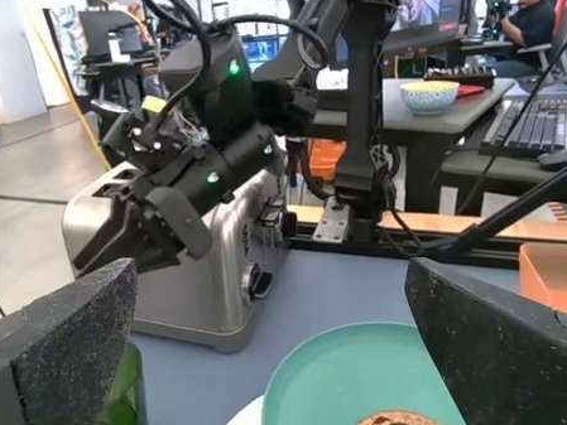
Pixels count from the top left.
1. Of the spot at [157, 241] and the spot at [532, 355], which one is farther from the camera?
The spot at [157, 241]
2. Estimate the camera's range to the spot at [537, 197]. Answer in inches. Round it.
22 inches
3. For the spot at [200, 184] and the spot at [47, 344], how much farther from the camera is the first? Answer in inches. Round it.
11 inches
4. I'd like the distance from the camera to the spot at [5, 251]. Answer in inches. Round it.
100 inches
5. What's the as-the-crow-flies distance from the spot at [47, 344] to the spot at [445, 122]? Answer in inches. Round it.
35 inches
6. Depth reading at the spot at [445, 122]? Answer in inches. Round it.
34 inches
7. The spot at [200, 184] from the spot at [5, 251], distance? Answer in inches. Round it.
112 inches
